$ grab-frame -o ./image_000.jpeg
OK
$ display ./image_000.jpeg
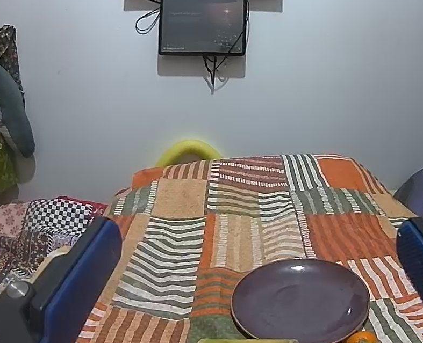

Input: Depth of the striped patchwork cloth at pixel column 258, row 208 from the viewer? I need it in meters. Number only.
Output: 0.74
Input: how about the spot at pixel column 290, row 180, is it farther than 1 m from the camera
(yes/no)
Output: no
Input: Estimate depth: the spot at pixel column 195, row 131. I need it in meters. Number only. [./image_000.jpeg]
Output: 1.58
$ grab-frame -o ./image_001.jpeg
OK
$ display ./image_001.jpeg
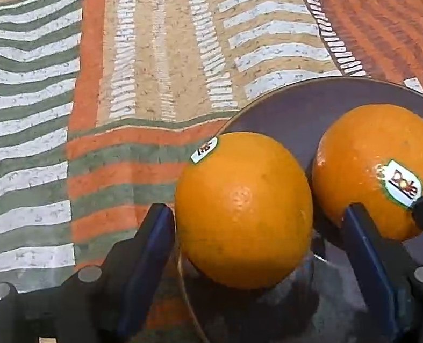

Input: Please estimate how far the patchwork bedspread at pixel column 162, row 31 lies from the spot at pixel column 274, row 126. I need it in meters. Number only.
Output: 0.14
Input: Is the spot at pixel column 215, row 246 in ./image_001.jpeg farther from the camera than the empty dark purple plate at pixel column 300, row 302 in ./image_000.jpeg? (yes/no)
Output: no
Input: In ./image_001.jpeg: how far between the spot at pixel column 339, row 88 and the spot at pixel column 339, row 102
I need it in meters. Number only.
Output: 0.01
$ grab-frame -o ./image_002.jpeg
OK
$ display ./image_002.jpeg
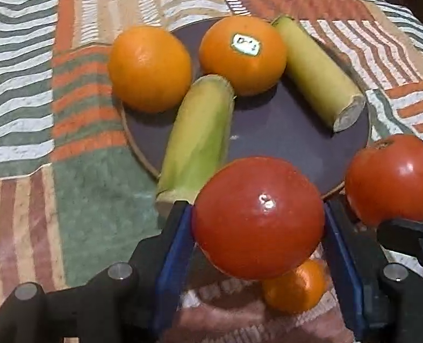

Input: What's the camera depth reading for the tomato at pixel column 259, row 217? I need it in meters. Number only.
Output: 0.10
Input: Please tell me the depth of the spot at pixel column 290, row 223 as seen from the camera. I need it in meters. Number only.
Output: 0.10
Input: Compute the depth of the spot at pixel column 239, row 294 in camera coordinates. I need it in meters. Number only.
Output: 0.18
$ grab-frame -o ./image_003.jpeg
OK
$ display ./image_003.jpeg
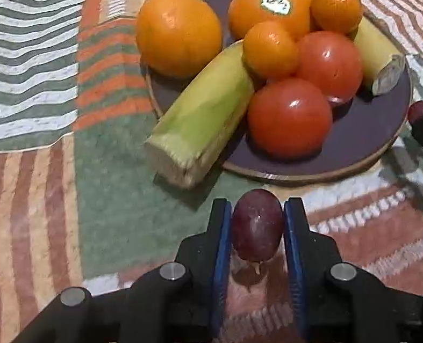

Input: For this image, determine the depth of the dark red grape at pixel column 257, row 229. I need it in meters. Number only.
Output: 0.11
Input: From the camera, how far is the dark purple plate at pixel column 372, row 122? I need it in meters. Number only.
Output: 0.20
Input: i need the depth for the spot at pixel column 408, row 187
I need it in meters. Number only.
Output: 0.18
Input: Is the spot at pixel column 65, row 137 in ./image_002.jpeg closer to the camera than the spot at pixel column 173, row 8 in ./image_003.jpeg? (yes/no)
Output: no
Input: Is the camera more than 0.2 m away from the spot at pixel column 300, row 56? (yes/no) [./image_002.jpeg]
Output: yes
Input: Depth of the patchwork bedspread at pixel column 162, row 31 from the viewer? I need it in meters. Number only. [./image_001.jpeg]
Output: 0.25
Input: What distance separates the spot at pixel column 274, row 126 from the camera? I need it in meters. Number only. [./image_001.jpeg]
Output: 0.18
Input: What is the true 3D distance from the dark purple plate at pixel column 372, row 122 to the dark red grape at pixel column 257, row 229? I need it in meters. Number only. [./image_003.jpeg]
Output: 0.13
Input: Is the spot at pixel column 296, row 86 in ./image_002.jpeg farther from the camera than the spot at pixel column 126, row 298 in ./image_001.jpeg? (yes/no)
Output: yes
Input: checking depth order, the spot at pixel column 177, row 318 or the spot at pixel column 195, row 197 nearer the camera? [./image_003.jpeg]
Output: spot at pixel column 177, row 318
